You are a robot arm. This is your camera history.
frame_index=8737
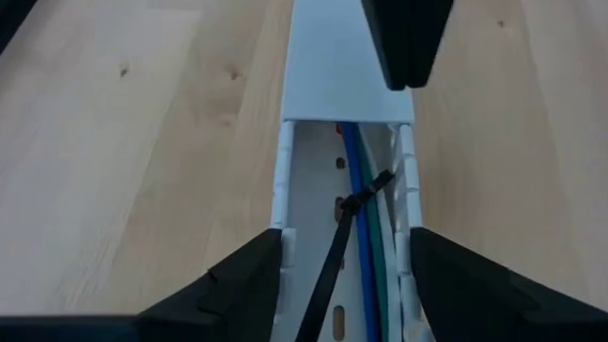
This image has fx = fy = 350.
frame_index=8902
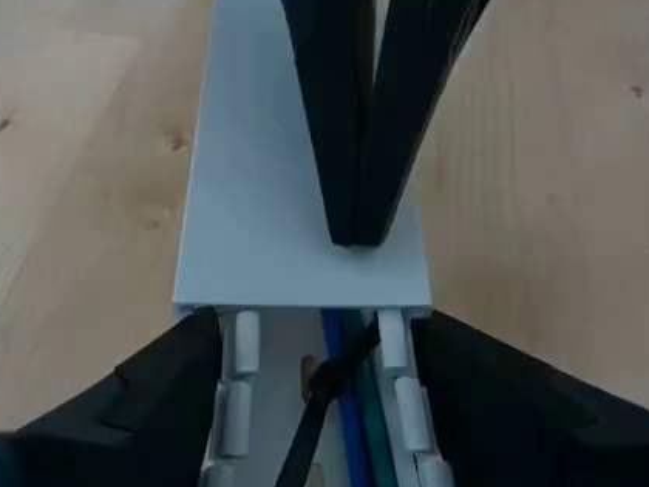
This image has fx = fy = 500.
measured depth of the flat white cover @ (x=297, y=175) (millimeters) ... 118
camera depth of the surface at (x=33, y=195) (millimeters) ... 164
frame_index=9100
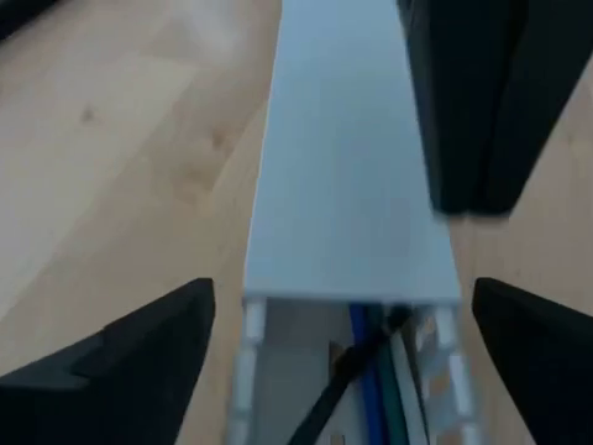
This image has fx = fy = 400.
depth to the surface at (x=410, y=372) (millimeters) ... 126
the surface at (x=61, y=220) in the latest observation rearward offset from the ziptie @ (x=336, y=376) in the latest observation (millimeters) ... 39
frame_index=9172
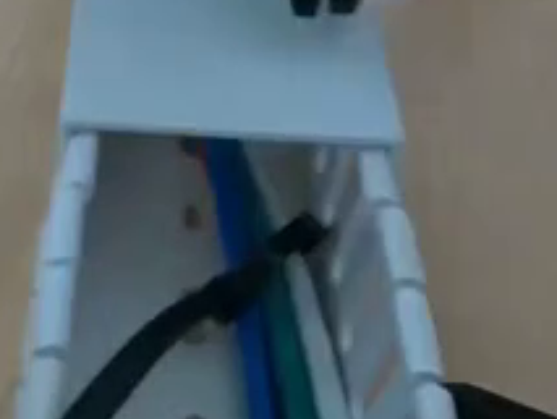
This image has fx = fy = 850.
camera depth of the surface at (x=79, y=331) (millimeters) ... 152
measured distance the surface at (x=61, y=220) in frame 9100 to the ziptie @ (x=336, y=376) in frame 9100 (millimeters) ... 125
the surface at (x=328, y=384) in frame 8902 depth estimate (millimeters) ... 125
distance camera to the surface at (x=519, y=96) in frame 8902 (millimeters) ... 195
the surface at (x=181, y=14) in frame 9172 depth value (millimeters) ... 139
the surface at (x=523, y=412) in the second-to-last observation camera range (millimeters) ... 86
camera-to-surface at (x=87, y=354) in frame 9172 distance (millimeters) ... 149
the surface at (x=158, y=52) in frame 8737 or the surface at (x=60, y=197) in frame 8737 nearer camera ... surface at (x=60, y=197) in frame 8737
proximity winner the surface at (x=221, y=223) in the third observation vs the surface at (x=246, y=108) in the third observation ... surface at (x=221, y=223) in the third observation
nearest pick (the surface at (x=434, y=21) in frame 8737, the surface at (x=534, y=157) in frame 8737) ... surface at (x=434, y=21) in frame 8737
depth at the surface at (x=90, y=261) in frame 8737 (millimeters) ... 161
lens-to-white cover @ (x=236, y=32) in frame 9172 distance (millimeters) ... 137
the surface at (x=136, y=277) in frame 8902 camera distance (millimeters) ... 149
